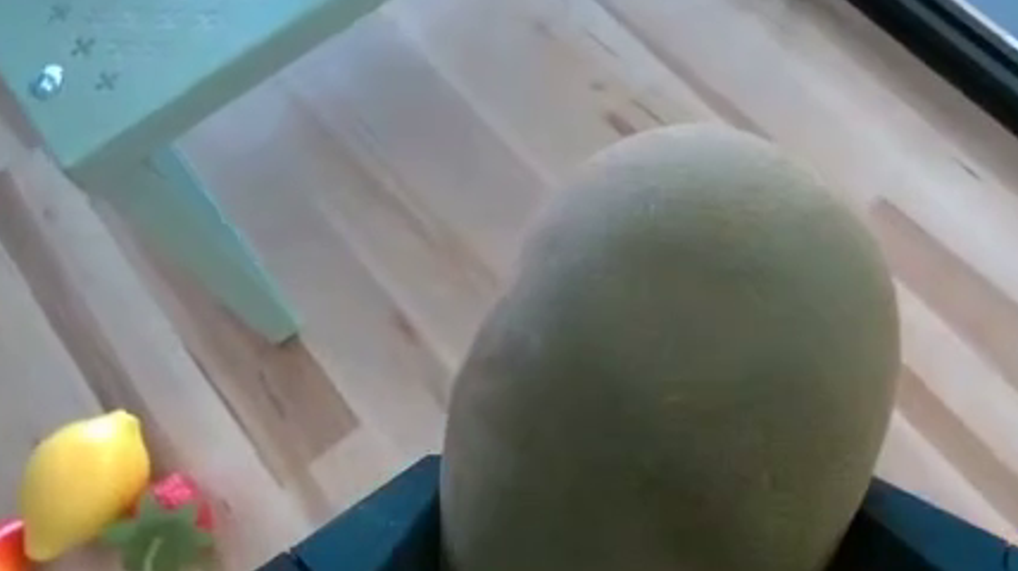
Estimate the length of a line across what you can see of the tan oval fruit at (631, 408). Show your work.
Real size ≈ 4.5 cm
Opposite edges: (482, 328), (848, 526)
Size in pixels = √((848 − 482)² + (526 − 328)²) = 416 px
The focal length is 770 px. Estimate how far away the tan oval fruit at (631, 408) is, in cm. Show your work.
Depth = focal length × real size ÷ size in pixels = 770 × 4.5 ÷ 416 = 8.3 cm
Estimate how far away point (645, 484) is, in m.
0.077
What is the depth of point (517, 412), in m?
0.080
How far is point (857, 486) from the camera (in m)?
0.080
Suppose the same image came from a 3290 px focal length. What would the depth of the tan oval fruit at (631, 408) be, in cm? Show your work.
Depth = focal length × real size ÷ size in pixels = 3290 × 4.5 ÷ 416 = 35.6 cm
